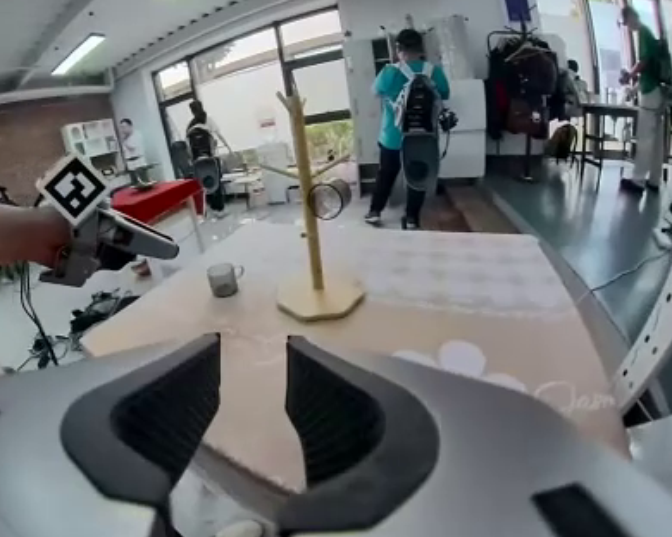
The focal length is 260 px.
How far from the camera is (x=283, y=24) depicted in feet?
8.590

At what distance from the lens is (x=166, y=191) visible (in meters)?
1.455

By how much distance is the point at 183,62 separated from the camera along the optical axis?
2909 millimetres

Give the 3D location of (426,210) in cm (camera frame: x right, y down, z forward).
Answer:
(86.8, -51.8, 248.6)

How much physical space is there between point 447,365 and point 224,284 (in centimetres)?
38.8

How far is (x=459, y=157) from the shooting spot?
267.2 cm

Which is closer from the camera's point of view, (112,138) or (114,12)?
(114,12)

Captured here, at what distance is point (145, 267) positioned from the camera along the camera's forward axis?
1957 millimetres

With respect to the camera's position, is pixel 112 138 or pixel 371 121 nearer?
pixel 371 121

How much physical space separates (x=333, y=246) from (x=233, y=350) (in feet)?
1.113

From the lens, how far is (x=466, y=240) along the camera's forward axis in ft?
1.977

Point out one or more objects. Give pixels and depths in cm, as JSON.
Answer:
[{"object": "tree", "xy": [314, 241], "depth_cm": 42.4}]

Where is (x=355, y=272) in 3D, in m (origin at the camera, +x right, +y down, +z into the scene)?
(0.039, 0.009, 0.529)

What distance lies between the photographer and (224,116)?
3310 millimetres

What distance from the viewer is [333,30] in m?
2.619

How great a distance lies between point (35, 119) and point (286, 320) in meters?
5.301

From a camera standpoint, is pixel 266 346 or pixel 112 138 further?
pixel 112 138

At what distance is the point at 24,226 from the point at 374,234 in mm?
666
